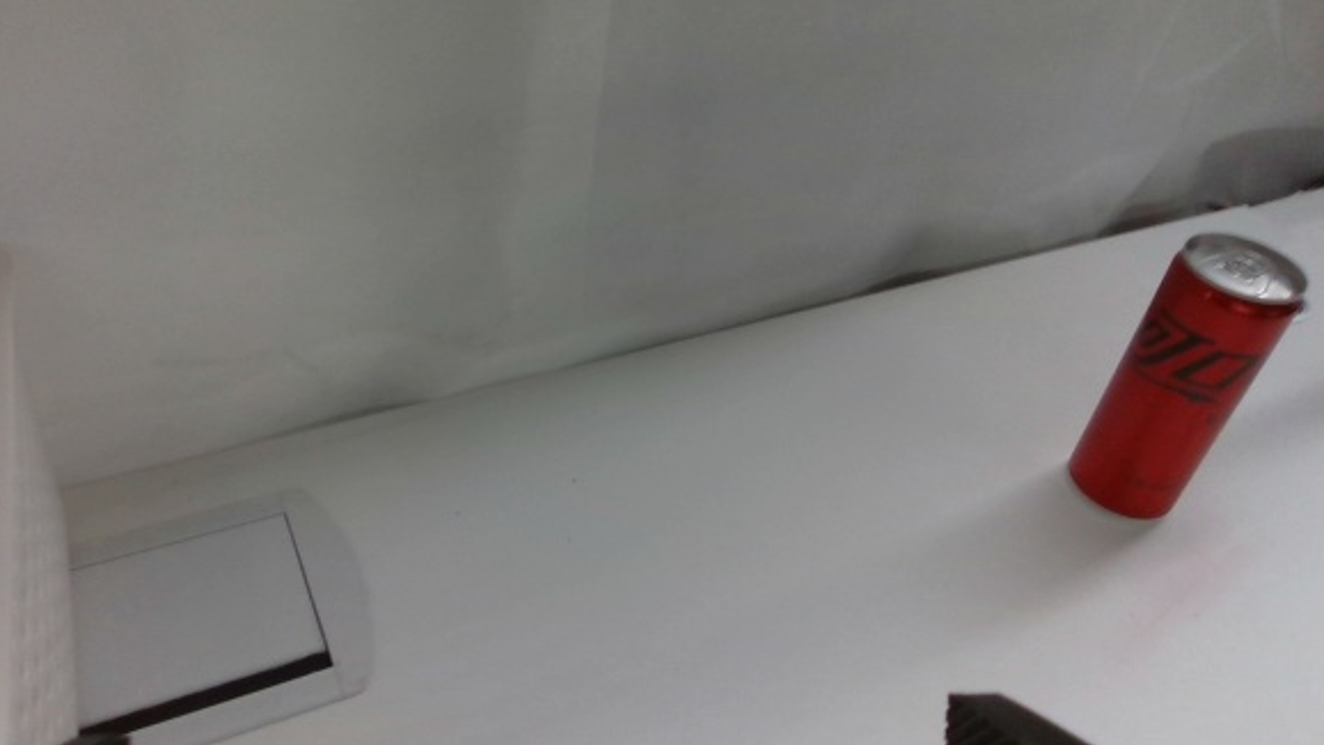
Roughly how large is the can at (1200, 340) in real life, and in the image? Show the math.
Physical size ~ 13.6 cm
Edges: (1094, 501), (1262, 247)
Size in pixels = sqrt((1262 - 1094)**2 + (501 - 247)**2) = 305 px
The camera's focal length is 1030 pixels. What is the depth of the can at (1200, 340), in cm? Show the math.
Distance from the camera = focal length * physical size / size in pixels = 1030 * 13.6 / 305 = 45.9 cm
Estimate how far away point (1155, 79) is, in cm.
68.2
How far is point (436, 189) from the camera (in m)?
0.47
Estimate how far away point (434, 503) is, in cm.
50.0
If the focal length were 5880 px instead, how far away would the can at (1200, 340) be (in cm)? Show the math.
Distance from the camera = focal length * physical size / size in pixels = 5880 * 13.6 / 305 = 262.2 cm
